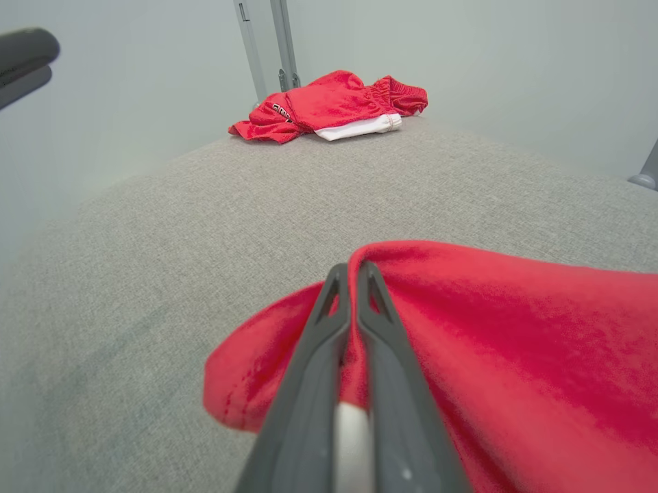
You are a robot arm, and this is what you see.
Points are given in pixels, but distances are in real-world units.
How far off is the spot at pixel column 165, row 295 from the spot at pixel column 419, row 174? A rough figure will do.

23 centimetres.

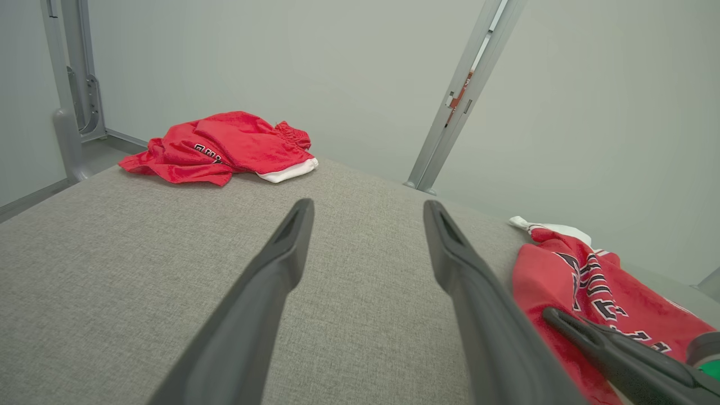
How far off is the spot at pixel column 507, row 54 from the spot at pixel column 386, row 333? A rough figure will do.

65 centimetres.

